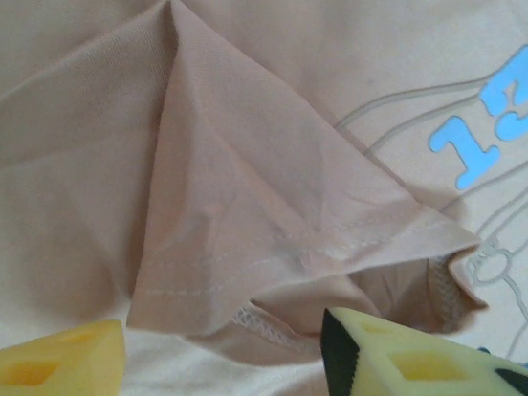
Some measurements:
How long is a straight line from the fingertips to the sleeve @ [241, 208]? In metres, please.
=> 0.032
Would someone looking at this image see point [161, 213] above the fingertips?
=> yes
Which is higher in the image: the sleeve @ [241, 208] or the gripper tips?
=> the sleeve @ [241, 208]
